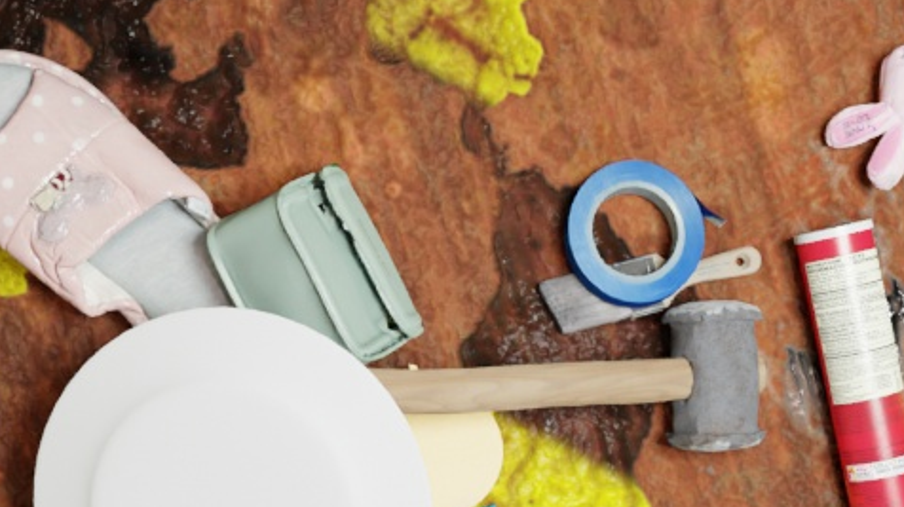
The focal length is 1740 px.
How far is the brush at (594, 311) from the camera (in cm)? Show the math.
Edge pixels: (548, 309), (762, 257)
Physical span across the line of sight ≈ 14.5 cm
Apparent span = sqrt((762 - 548)^2 + (309 - 257)^2) = 220 px
Distance from the camera = focal length * physical span / apparent span = 1740 * 14.5 / 220 = 114.7 cm
